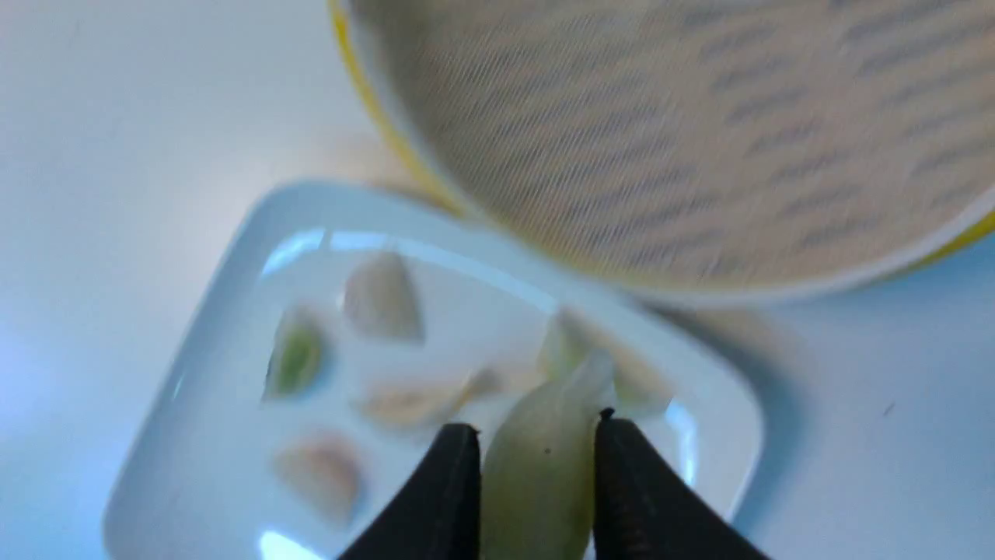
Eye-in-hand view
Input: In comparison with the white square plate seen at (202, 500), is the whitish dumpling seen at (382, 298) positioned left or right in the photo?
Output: right
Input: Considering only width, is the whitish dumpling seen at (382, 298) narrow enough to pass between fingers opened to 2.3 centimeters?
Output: no
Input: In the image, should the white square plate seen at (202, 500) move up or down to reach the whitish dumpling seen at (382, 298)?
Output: up
